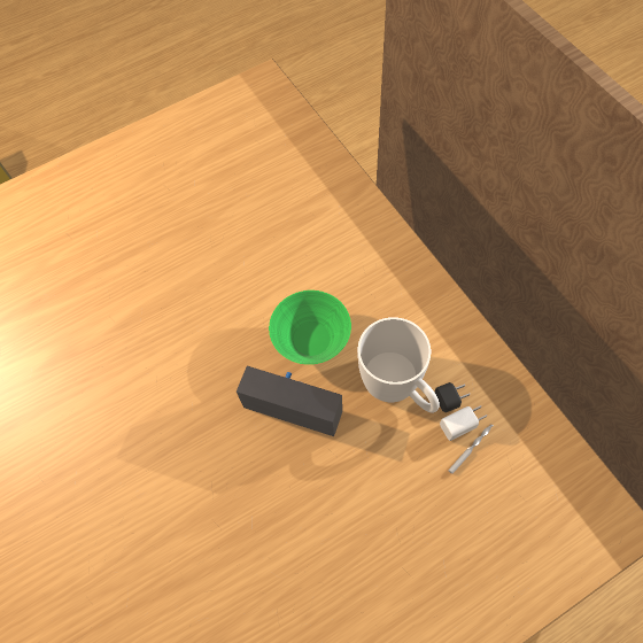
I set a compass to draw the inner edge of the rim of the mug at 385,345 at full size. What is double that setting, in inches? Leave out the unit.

3.1

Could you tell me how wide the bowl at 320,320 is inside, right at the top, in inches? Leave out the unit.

4.0

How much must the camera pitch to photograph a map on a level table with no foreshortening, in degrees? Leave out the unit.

26

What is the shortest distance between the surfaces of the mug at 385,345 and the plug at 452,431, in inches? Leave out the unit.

0.6

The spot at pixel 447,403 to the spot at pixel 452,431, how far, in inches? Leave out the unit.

1.4

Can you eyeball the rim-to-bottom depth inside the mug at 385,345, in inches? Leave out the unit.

3.2

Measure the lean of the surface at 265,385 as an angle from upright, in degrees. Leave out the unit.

90

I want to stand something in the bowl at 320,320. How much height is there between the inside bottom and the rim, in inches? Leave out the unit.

1.5

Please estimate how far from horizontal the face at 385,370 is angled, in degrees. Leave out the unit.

0

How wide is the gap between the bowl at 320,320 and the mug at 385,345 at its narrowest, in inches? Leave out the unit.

0.8

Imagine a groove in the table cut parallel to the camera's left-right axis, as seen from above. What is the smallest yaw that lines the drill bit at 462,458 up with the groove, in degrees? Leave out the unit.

46

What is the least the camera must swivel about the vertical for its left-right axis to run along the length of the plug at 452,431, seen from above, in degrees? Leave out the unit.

26

